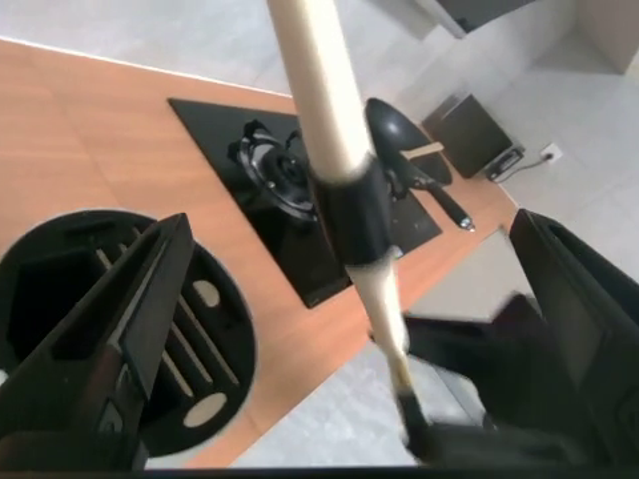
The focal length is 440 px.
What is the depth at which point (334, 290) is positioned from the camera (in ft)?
2.43

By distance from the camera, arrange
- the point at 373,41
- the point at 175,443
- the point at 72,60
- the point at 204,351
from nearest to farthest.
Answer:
1. the point at 175,443
2. the point at 204,351
3. the point at 72,60
4. the point at 373,41

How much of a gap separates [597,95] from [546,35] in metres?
0.31

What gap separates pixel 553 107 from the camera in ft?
5.64

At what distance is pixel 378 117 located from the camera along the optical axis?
3.593 ft

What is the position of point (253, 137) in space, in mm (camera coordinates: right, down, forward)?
(-116, -179, 762)

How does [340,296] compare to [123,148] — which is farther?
[340,296]

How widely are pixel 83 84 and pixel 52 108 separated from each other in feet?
0.30

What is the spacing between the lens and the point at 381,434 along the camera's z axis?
5.917ft

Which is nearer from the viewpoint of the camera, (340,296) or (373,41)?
(340,296)

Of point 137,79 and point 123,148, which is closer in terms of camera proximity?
point 123,148

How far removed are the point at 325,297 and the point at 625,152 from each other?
5.007 feet

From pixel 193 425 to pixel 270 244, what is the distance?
50.1 cm

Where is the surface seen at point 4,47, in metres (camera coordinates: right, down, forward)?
(-0.390, -0.238, 0.530)

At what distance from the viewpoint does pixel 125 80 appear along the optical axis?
2.220 ft

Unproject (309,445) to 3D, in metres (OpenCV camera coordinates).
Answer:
(-0.036, 0.722, 1.498)

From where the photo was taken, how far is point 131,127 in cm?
61.9

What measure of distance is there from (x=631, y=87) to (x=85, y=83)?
5.936 ft

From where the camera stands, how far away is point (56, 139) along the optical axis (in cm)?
50.7

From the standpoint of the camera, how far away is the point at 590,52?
1627 millimetres

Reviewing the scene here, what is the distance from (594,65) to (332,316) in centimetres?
159.3

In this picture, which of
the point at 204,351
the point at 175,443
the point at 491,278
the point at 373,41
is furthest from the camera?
the point at 491,278

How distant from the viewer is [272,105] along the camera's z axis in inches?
38.63
